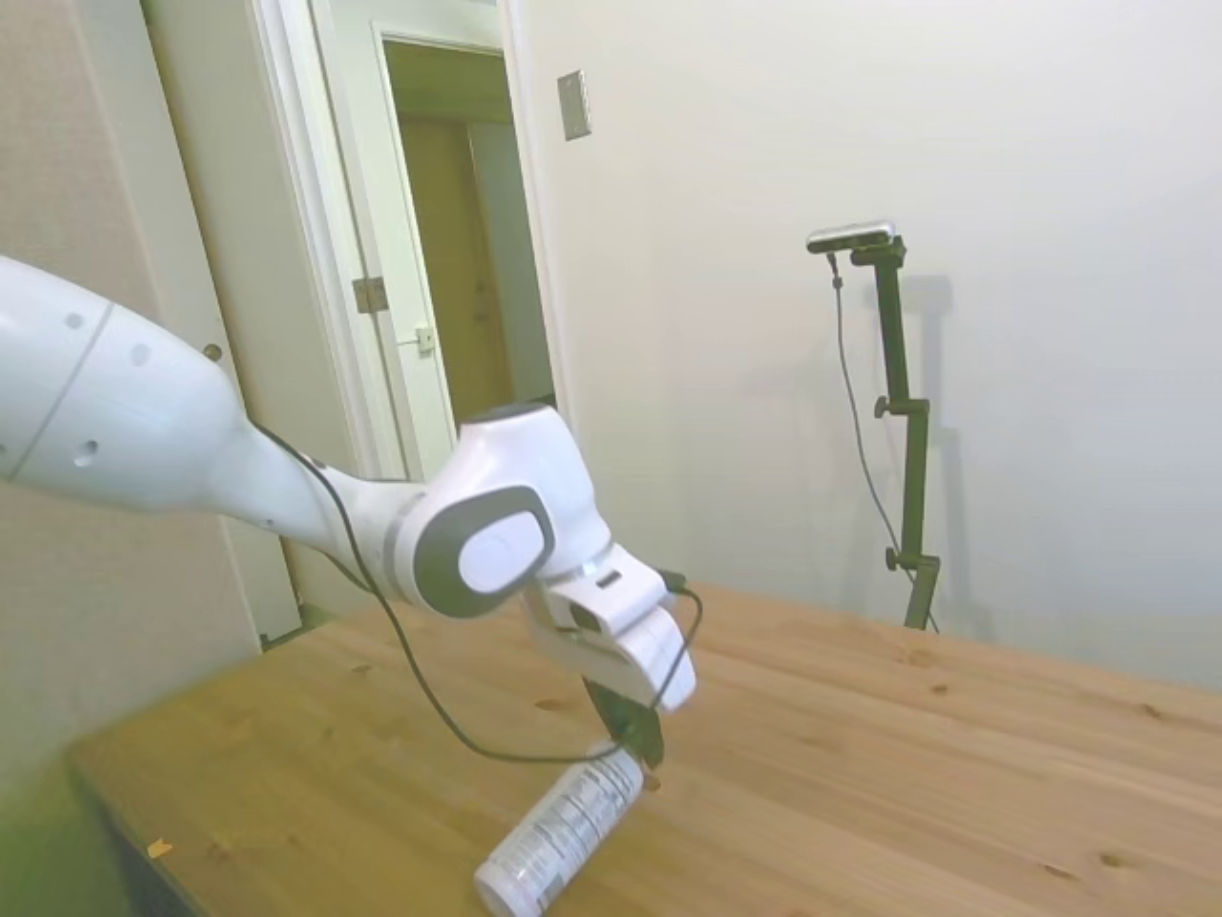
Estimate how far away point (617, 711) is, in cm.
68.8
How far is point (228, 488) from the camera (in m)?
0.507
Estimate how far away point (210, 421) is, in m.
0.422
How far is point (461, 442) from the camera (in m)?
0.554
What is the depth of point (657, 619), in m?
0.574
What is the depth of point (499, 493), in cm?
53.1
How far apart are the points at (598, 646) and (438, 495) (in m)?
0.195
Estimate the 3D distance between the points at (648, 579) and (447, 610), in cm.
15.3
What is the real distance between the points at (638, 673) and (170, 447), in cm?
35.9
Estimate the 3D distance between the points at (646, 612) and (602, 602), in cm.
3.8
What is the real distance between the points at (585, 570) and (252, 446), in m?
0.258
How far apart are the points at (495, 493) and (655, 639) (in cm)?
16.6
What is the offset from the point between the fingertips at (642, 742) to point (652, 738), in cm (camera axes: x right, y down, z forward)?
0.8, -1.2, -2.2
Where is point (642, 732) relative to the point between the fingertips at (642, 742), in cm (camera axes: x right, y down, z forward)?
-0.1, -2.1, -3.2
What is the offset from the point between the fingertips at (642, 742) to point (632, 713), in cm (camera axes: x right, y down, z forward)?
-1.0, -4.1, -4.4
